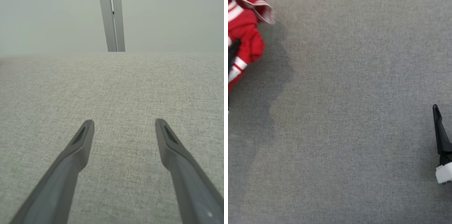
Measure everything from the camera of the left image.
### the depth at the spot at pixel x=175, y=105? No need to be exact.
about 0.16 m

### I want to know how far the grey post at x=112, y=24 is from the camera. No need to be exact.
about 0.57 m

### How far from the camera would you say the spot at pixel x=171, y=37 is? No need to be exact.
about 0.53 m

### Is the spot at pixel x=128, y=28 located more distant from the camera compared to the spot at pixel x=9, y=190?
yep

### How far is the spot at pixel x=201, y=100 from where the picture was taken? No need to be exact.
about 0.16 m

